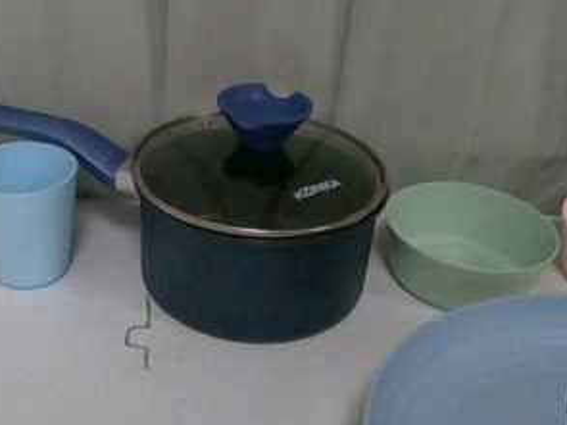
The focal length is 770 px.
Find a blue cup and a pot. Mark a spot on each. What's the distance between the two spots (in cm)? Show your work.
Blue cup: pixel (27, 237), depth ≈ 51.0 cm
Pot: pixel (258, 170), depth ≈ 50.2 cm
Difference in the image plane ≈ 15.8 cm
Depth difference = 51.0 − 50.2 = 0.8 cm
Distance = √(difference in the image plane² + depth difference²) = √(15.8² + 0.8²) = 15.8 cm
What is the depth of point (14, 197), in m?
0.486
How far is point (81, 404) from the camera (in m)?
0.446
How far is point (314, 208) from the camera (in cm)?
46.5
